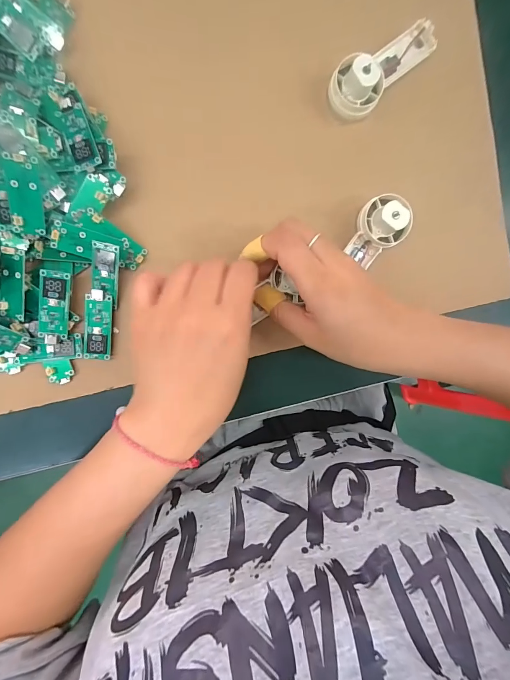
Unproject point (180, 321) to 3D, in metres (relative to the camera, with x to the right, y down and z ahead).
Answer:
(-0.040, -0.010, 0.177)

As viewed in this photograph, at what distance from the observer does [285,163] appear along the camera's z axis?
26.4 centimetres

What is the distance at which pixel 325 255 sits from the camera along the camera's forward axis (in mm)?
208

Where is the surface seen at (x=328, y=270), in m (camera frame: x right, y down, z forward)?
(0.045, -0.043, 0.203)

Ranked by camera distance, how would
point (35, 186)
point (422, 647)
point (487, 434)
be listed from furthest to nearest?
point (487, 434) > point (35, 186) > point (422, 647)

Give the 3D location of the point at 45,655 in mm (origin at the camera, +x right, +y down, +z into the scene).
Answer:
(-125, 188, 194)

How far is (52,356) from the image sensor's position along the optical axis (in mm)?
240

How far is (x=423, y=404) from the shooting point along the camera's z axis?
1.016m

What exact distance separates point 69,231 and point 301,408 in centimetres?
25.2

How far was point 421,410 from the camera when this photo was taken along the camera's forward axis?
1.022m

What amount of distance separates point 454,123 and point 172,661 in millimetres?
403

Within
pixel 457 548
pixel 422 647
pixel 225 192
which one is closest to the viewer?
pixel 422 647

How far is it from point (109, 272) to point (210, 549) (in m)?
0.193

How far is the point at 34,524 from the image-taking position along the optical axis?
0.675ft

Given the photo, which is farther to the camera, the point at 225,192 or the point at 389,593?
the point at 225,192

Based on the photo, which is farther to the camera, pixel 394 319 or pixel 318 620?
pixel 394 319

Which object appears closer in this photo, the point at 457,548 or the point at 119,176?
the point at 457,548

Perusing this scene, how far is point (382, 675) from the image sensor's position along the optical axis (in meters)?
0.132

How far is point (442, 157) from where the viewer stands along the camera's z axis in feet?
0.889

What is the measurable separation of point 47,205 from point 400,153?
0.892 ft

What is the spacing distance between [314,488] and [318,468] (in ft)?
0.054

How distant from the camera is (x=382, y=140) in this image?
26.6 cm

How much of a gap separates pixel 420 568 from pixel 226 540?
0.344 ft
